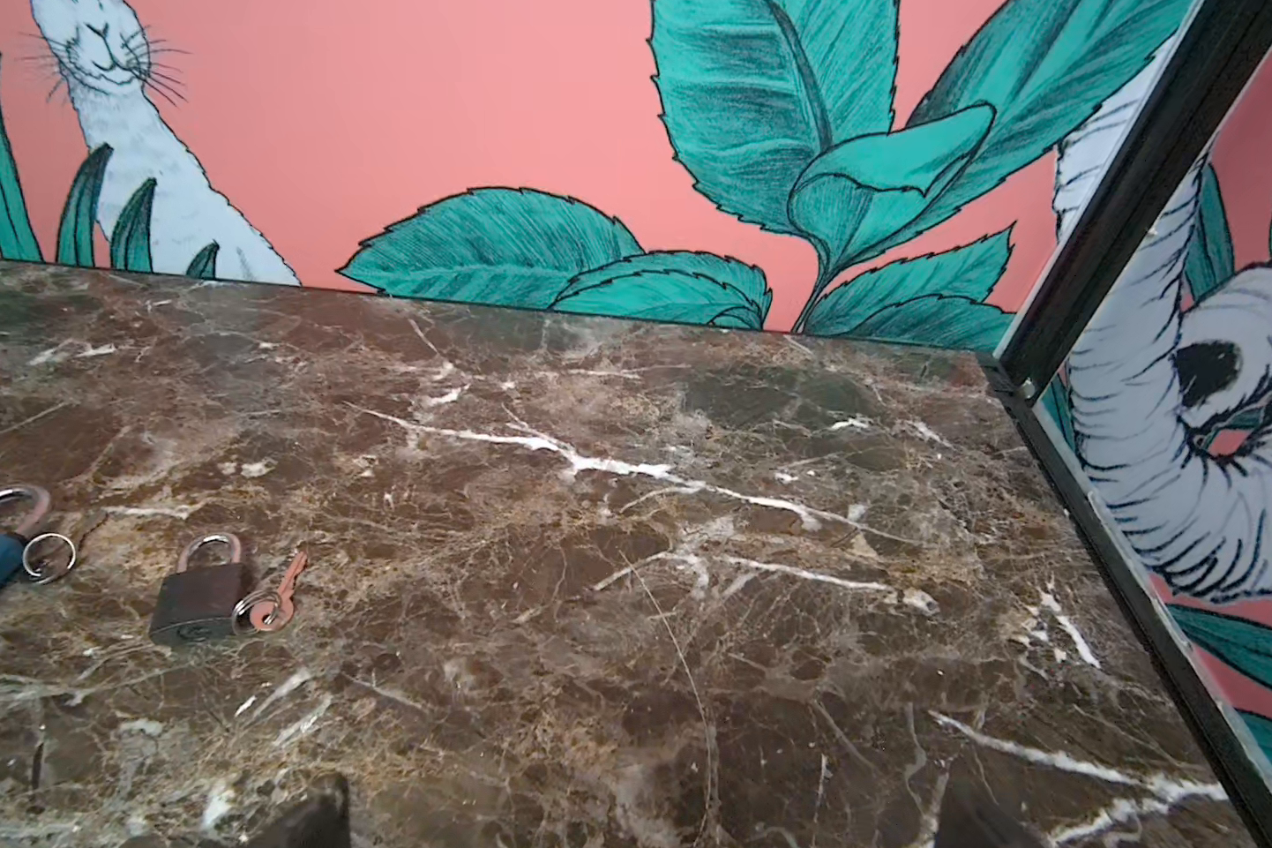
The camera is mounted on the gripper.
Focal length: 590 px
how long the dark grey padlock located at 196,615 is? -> around 2.0 inches
